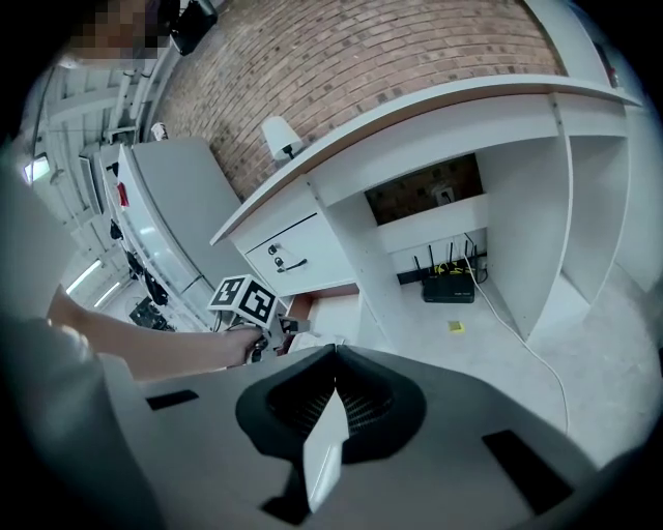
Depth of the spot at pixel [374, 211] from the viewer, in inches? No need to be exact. 32 inches
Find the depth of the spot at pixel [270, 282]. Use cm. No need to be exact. 52 centimeters
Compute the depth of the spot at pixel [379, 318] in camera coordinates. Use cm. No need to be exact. 47 centimeters
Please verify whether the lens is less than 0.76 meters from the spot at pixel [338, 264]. Yes
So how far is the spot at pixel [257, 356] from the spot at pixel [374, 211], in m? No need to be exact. 0.82 meters
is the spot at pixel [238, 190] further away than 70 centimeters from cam Yes
